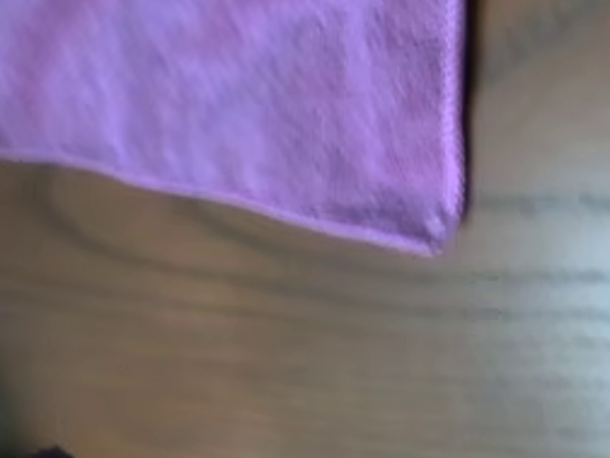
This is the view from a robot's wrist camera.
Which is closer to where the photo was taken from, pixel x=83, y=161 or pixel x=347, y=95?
pixel x=347, y=95
